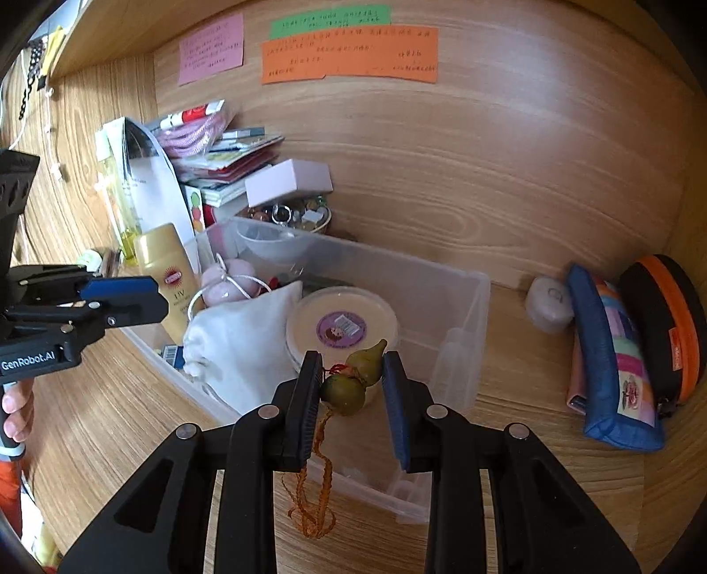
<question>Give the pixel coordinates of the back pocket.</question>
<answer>Not visible</answer>
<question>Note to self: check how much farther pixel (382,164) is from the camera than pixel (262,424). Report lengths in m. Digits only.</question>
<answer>0.201</answer>
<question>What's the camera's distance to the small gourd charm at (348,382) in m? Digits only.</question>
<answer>0.105</answer>
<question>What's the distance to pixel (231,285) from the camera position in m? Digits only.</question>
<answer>0.221</answer>
